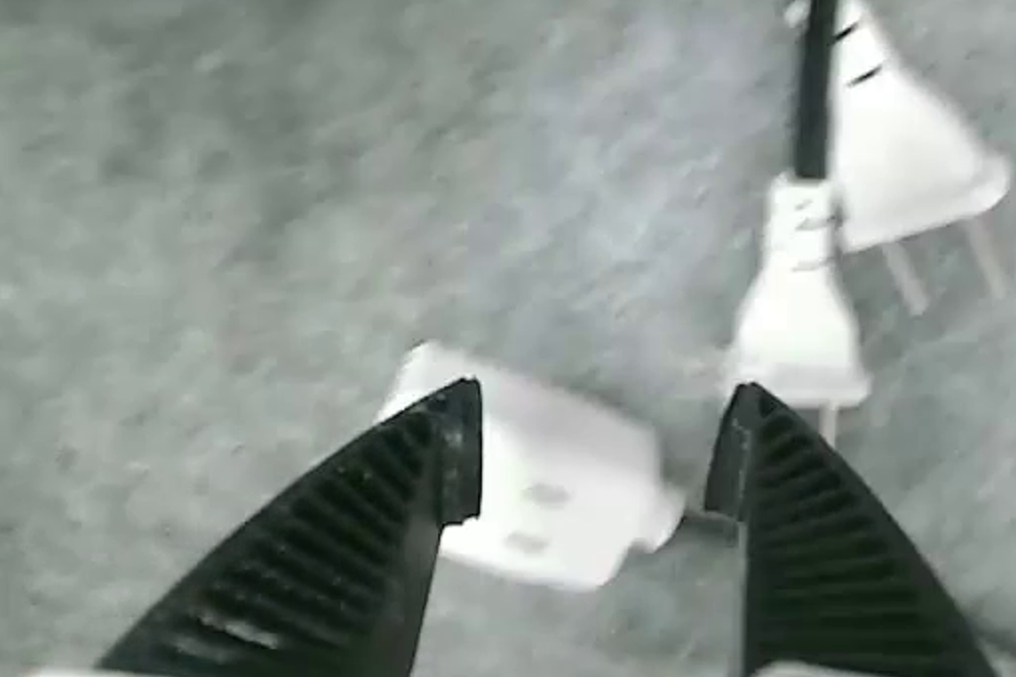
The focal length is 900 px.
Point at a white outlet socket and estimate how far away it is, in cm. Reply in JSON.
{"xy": [534, 494], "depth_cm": 16.9}
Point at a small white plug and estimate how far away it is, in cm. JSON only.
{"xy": [801, 329], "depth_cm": 16.5}
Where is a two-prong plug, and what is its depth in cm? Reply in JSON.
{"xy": [901, 148], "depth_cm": 13.6}
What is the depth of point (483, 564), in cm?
19.3
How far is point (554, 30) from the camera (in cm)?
14.2
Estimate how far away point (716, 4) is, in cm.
14.0
